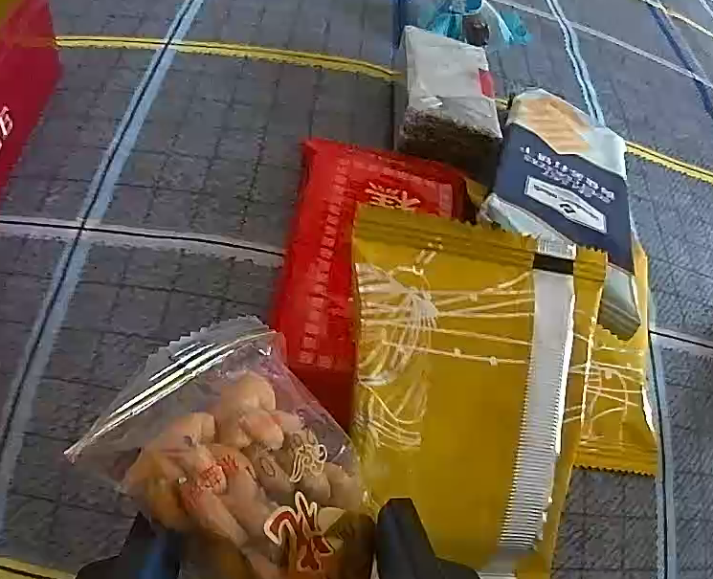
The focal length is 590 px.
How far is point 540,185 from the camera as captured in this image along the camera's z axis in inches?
7.32

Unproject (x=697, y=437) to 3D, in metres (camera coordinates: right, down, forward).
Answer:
(0.128, 0.050, 0.187)

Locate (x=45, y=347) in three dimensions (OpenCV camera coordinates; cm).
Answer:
(-9.1, 1.5, 15.5)

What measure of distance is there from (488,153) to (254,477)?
0.492 ft

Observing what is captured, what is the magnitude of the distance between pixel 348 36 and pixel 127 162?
0.127 meters

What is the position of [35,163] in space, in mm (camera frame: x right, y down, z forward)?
(-115, -50, 190)

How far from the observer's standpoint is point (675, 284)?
225mm

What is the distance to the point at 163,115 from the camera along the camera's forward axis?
21.3 centimetres

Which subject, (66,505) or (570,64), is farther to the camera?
(570,64)

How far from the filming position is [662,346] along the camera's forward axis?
205 mm

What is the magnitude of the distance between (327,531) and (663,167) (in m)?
0.256

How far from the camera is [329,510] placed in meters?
0.107

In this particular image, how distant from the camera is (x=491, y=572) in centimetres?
13.8

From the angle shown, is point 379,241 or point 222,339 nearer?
point 222,339

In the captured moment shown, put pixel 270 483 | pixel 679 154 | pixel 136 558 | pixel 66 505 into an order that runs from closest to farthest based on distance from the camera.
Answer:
pixel 136 558
pixel 270 483
pixel 66 505
pixel 679 154

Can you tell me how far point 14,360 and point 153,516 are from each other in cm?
8.6

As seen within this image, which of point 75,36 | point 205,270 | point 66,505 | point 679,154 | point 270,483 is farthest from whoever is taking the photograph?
point 679,154

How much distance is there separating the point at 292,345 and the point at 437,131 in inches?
3.86

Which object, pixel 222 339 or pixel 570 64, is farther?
pixel 570 64

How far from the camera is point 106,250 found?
0.176 metres

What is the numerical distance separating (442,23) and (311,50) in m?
0.065

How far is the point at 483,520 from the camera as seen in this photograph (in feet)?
0.441

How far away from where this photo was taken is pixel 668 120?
0.296 m
